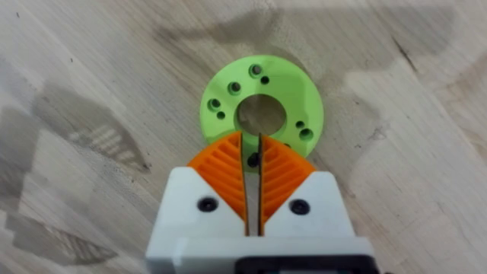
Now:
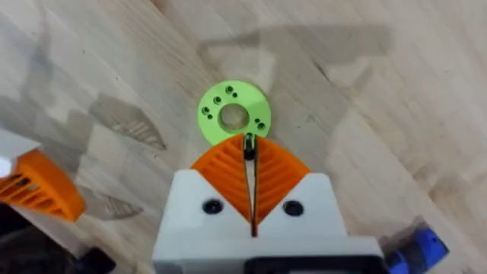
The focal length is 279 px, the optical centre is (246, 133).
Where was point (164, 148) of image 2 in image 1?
[146, 170]
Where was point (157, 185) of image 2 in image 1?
[135, 221]
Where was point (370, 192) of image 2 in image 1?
[460, 248]
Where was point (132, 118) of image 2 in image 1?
[97, 122]
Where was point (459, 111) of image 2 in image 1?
out of view
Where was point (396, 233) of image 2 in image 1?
out of view
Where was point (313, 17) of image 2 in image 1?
out of view
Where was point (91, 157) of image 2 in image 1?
[39, 178]
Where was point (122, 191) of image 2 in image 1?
[86, 227]
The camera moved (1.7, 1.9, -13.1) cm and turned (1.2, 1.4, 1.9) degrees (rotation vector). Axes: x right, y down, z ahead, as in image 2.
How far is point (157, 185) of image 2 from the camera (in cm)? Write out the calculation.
In image 1: (135, 221)
Lens distortion: small
With the camera's turn undone = (135, 221) rotated by (-1.2, -1.4, -1.9) degrees = (129, 232)
Parallax in y = 232 − 185 = 47 px
Pixels from centre = 232 − 133 = 99 px
Depth = (focal length × move down − pixels from centre × move ahead) ÷ parallax = (279 × 1.9 − 99 × (-13.1)) ÷ 47 = (530.1 − (-1296.9)) ÷ 47 = 1827 ÷ 47 = 38.9 cm
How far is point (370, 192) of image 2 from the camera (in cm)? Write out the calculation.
In image 1: (460, 248)
Lens distortion: small
With the camera's turn undone = (460, 248) rotated by (-1.2, -1.4, -1.9) degrees = (455, 246)
Parallax in x = 455 − 370 = 85 px
Pixels from centre = 455 − 246 = 209 px
Depth = (focal length × move right − pixels from centre × move ahead) ÷ parallax = (279 × 1.7 − 209 × (-13.1)) ÷ 85 = (474.3 − (-2737.9)) ÷ 85 = 3212.2 ÷ 85 = 37.8 cm
